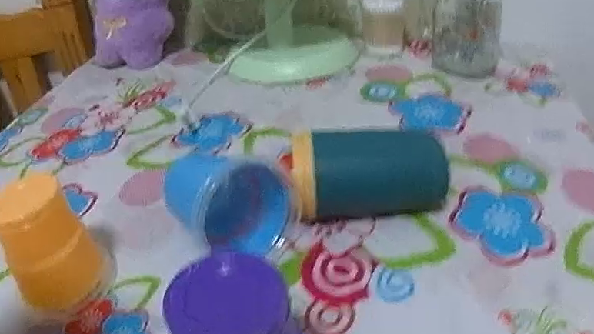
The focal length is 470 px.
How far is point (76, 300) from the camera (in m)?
0.288
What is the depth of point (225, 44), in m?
0.682
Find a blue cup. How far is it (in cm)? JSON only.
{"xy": [240, 205], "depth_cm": 32.3}
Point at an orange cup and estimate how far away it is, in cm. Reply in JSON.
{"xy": [56, 264], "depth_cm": 27.2}
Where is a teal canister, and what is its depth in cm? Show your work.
Location: (347, 174)
Edge pixels: (292, 176), (449, 170)
Span in pixels = √((449 − 292)² + (176 − 170)²) = 157 px
Real span ≈ 10.8 cm
Distance from the camera = focal length × real span / span in pixels = 470 × 10.8 / 157 = 32.3 cm
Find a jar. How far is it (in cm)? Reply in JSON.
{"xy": [466, 0], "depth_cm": 46.3}
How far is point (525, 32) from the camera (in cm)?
58.4
